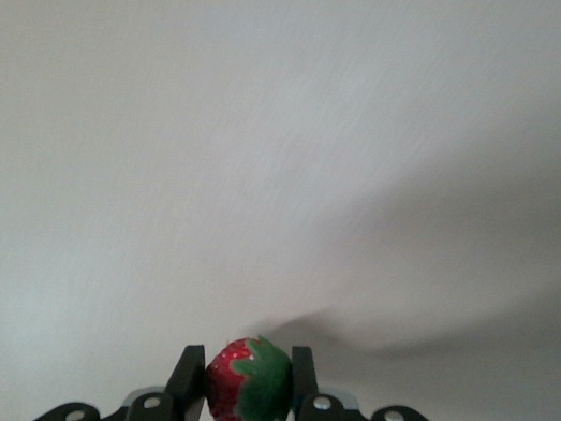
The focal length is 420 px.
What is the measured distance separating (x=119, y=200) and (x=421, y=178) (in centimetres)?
13.8

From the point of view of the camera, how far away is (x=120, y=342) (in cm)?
21.2

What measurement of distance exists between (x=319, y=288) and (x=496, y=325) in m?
0.067

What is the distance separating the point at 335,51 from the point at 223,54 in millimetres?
47

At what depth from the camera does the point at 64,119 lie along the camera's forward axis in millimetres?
206

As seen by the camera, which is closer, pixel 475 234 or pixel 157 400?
pixel 157 400

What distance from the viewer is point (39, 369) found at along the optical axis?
0.235m

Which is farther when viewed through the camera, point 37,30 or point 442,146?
point 37,30

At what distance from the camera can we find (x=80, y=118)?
20.2 centimetres

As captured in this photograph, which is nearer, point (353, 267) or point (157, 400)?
point (157, 400)

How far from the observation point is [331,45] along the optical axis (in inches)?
6.21

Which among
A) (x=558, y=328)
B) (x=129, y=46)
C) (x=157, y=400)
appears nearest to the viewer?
(x=157, y=400)

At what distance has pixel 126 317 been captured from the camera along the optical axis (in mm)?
208

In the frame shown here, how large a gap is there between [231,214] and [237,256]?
1.9 cm

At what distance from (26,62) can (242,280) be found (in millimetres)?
158

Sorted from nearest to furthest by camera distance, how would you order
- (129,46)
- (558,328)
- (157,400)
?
(157,400), (558,328), (129,46)

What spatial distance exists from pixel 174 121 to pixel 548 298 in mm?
162

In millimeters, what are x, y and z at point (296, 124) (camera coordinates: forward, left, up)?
(166, -6, 34)

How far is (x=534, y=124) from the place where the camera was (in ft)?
0.452

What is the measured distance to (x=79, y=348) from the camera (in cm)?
22.2

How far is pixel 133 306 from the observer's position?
206 millimetres

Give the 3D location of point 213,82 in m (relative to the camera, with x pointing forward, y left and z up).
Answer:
(0.176, 0.028, 0.054)

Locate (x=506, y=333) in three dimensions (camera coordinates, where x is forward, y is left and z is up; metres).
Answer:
(0.148, -0.082, -0.044)
